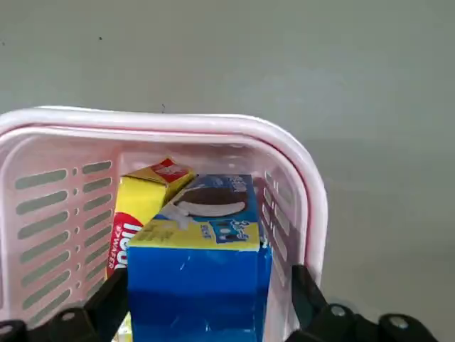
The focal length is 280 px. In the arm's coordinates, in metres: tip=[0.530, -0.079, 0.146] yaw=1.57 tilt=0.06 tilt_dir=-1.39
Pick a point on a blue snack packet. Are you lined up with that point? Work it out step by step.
Blue snack packet: at (202, 278)
Going straight down, the gripper lands at: (213, 268)
Error right in the image ≈ -0.001 m
Error up in the image ≈ 0.012 m (measured parallel to the ground, though from here the point appears below the landing spot)
Image right, in the arm's axes = (cos(yaw), sin(yaw)) = (cos(1.57), sin(1.57)) = (0.001, 1.000)
Image up, in the arm's axes = (-sin(yaw), cos(yaw)) = (-1.000, 0.001)
Move = error right · image right + error up · image up = -0.001 · (0.001, 1.000) + 0.012 · (-1.000, 0.001) = (-0.012, -0.001) m
New position = tip + move = (0.530, -0.079) + (-0.012, -0.001) = (0.518, -0.080) m
Distance to move = √((-0.012)² + (-0.001)²) = 0.012 m
Lined up (within 0.02 m)? 0.012 < 0.02, so yes
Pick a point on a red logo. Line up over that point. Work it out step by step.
Red logo: at (122, 230)
Going straight down, the gripper lands at: (213, 268)
Error right in the image ≈ -0.075 m
Error up in the image ≈ 0.004 m
Image right, in the arm's axes = (cos(yaw), sin(yaw)) = (cos(1.57), sin(1.57)) = (0.001, 1.000)
Image up, in the arm's axes = (-sin(yaw), cos(yaw)) = (-1.000, 0.001)
Move = error right · image right + error up · image up = -0.075 · (0.001, 1.000) + 0.004 · (-1.000, 0.001) = (-0.004, -0.075) m
New position = tip + move = (0.530, -0.079) + (-0.004, -0.075) = (0.526, -0.154) m
Distance to move = √((-0.004)² + (-0.075)²) = 0.075 m
Lined up before the move (within 0.02 m)? 0.075 ≥ 0.02, so no
